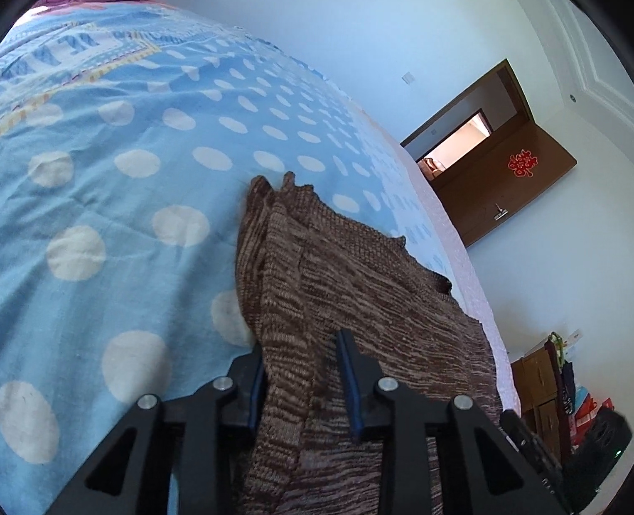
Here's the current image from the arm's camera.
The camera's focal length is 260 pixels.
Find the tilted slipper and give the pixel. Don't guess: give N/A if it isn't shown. N/A
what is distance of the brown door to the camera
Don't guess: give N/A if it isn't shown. About 186.2 cm.
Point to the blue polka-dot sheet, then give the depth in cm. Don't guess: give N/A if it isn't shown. <103, 197>, 9.0 cm
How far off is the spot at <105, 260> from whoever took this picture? About 7.9 cm.
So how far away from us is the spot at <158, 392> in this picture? About 6.9 cm.
